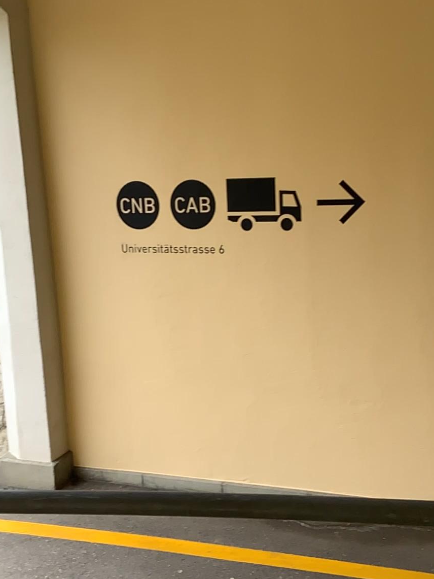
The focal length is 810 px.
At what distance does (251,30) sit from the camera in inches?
198

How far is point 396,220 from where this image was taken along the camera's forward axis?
4.93 m

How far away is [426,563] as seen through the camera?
461cm

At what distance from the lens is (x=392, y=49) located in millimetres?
4733

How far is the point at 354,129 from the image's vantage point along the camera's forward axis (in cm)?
491

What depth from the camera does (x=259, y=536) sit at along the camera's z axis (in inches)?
189
